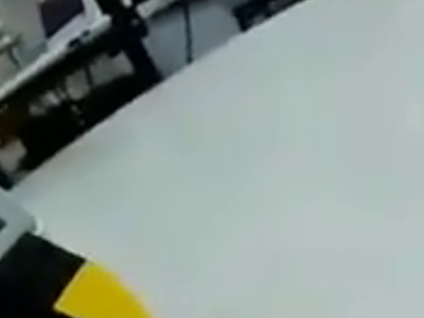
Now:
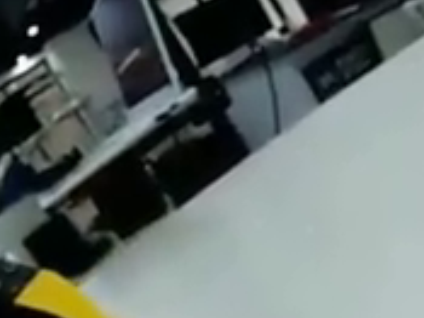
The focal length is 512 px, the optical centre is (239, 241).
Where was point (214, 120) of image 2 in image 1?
[129, 49]
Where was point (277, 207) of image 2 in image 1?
[184, 128]
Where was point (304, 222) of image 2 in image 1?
[207, 140]
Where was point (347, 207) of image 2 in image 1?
[252, 126]
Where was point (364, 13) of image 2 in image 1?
out of view
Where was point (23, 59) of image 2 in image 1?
out of view
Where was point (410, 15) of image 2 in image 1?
out of view
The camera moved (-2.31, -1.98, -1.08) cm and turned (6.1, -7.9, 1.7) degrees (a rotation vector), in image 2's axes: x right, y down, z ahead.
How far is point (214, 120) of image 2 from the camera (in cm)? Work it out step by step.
Same point in image 1: (129, 49)
Lens distortion: too large to triangulate
Estimated depth ≈ 79.2 cm
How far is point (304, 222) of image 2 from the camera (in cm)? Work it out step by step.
Same point in image 1: (207, 140)
Lens distortion: small
Without the rotation = (207, 140) rotated by (-6.1, 7.9, -1.7) degrees = (276, 196)
Shift in x = 276 - 304 = -28 px
Pixels from centre = 276 - 239 = 37 px
Depth = (focal length · move right - pixels from centre · move ahead) / shift = (512 · (-2.31) - 37 · (-1.08)) / (-28) = (-1182.72 - (-39.96)) / (-28) = -1142.76 / (-28) = 40.8 cm
